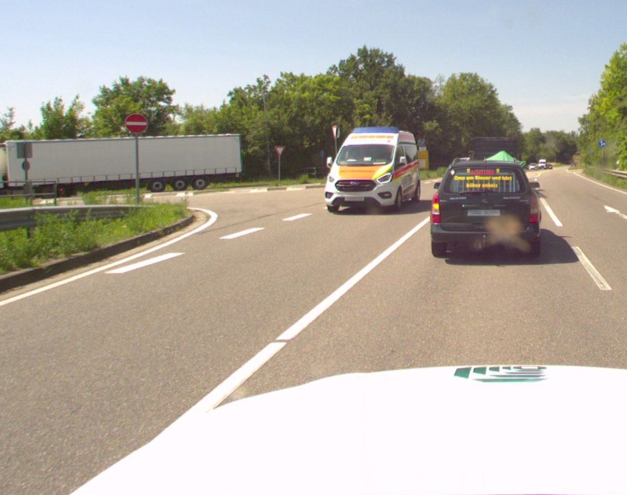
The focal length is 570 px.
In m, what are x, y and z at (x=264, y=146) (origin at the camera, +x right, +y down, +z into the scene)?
(-4.15, -9.25, 55.22)

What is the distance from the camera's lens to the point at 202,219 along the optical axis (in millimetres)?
15941

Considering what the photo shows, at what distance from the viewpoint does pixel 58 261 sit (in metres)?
9.53

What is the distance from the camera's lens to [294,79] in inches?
2485

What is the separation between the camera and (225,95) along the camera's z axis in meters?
61.1

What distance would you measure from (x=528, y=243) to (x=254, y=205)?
1381 cm

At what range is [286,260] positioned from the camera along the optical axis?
912 centimetres

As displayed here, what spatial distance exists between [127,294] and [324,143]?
5156 centimetres

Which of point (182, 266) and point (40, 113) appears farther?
point (40, 113)

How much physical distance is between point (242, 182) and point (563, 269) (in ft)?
138

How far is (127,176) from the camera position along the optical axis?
1744 inches

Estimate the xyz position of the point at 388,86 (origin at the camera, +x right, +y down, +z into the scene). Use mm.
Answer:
(8359, -18384, 65449)

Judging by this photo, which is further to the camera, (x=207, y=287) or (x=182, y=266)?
(x=182, y=266)

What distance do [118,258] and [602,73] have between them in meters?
51.9

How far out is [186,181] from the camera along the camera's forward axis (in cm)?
4523

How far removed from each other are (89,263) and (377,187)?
25.0 feet

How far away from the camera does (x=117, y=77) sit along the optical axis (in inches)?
2321

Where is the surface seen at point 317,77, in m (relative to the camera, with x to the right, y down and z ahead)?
(0.32, -18.61, 64.44)

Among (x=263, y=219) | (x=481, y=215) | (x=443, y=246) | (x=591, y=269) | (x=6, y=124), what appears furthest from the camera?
(x=6, y=124)

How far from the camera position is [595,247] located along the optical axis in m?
8.49

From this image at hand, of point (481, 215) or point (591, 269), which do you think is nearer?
point (591, 269)

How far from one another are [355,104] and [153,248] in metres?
55.2

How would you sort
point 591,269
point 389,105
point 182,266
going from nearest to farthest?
point 591,269 → point 182,266 → point 389,105
